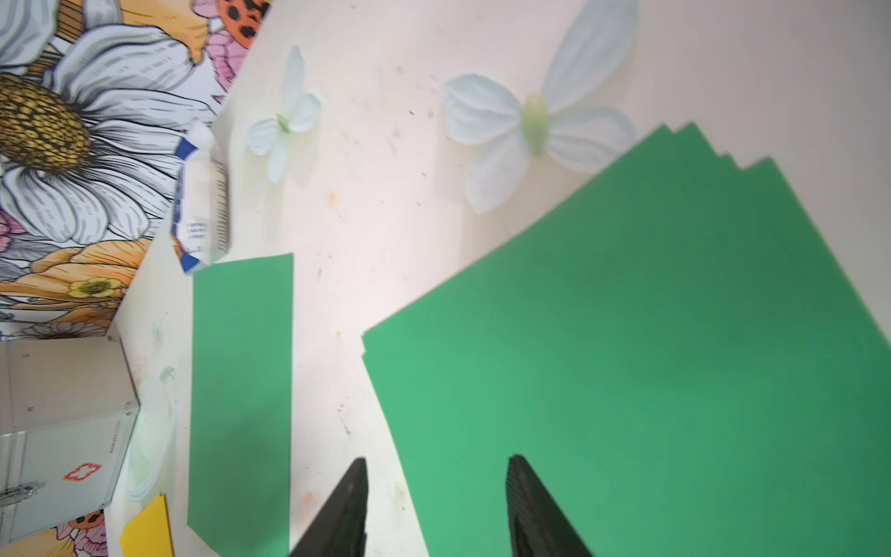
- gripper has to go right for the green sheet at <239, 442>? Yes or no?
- No.
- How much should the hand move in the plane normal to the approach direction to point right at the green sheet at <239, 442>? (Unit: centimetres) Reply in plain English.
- To center the green sheet at <239, 442> on the tool axis, the gripper moves 21.2 cm left and 19.4 cm down.
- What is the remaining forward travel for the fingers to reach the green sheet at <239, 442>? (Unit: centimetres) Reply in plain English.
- The approach depth from the fingertips to the green sheet at <239, 442> is about 16.5 cm.
